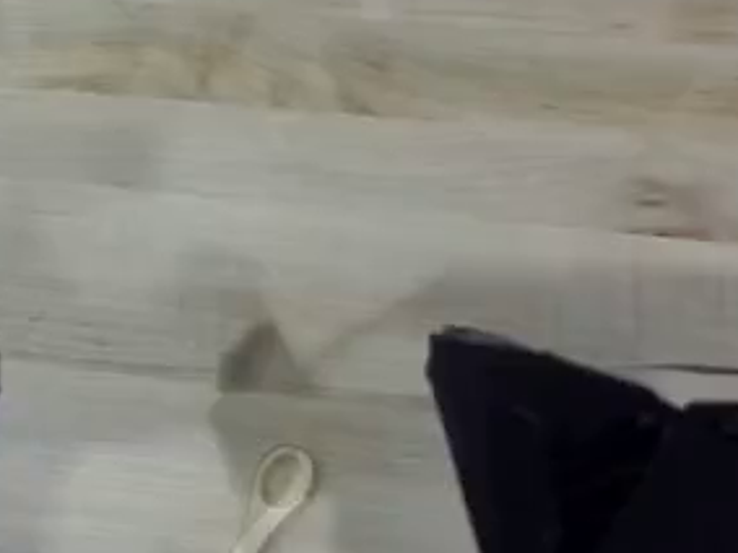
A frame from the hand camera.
The distance between the lens and the round-bowled spoon located at column 250, row 536 is 444 mm.
In camera coordinates, the spot at pixel column 123, row 203 has a depth of 455 mm.
Looking through the camera, the spot at pixel column 206, row 525 is about 445 mm away.
Taking depth into account, the spot at pixel column 162, row 377 and the spot at pixel column 708, row 84 are 288 mm apart.
Measured from the camera, the spot at pixel column 708, row 84 is 471 mm away.
The camera is separated from the spot at pixel column 674, row 58 by 471 mm.
Along the camera's viewing axis, the spot at pixel column 396, row 499 is 450 mm out.
The camera is separated from the spot at pixel column 53, row 479 by 444 mm.
